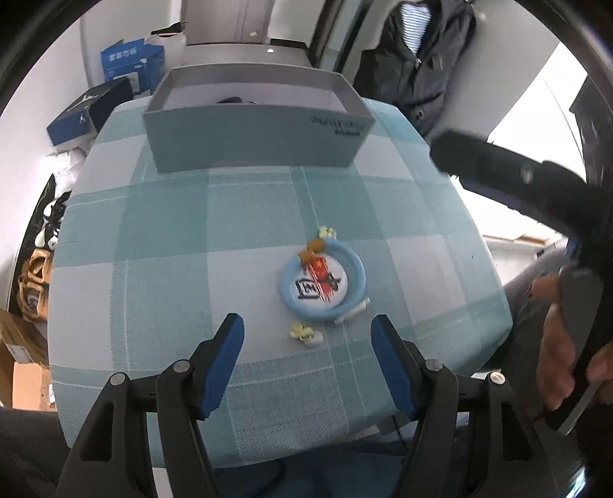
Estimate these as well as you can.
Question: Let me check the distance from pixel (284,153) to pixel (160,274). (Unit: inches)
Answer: 5.4 inches

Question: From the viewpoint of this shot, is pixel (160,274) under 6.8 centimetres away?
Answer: no

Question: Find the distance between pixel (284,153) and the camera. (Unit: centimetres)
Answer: 18.5 centimetres

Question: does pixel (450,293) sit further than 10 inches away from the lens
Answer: no

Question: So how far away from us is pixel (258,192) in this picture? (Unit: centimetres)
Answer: 17.9 centimetres

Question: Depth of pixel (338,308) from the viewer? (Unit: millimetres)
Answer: 147 millimetres

